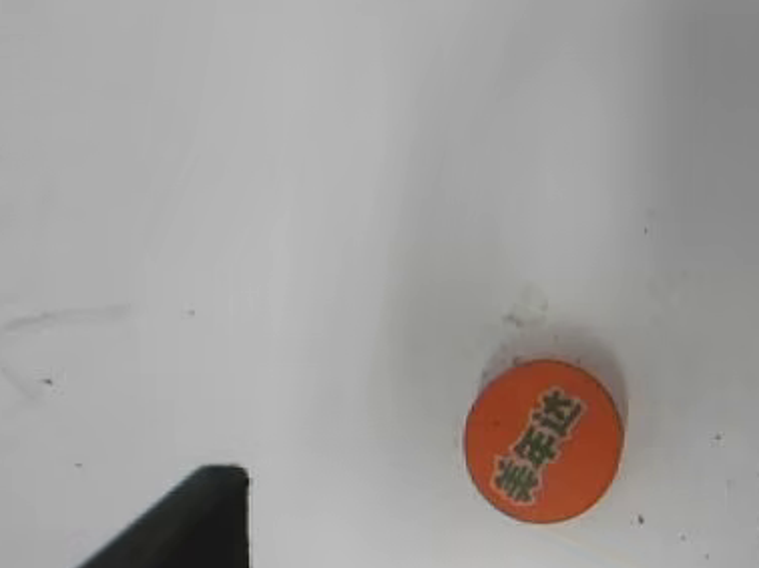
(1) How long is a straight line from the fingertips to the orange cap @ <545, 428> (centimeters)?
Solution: 4.4 centimeters
